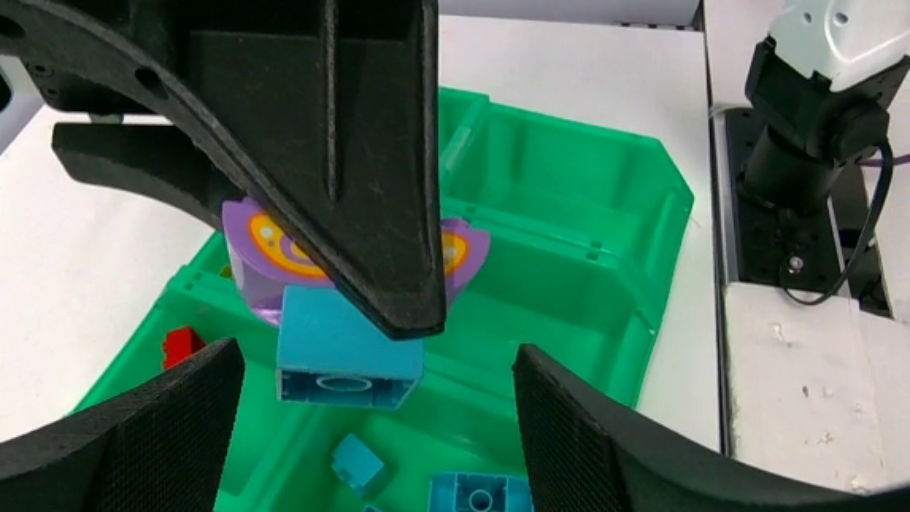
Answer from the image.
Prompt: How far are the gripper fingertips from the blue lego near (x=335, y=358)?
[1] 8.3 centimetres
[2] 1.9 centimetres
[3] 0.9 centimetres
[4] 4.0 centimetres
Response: [2] 1.9 centimetres

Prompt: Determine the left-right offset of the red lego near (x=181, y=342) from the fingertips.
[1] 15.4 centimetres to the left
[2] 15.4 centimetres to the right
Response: [1] 15.4 centimetres to the left

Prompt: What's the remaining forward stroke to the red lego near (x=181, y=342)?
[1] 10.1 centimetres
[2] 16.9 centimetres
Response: [2] 16.9 centimetres

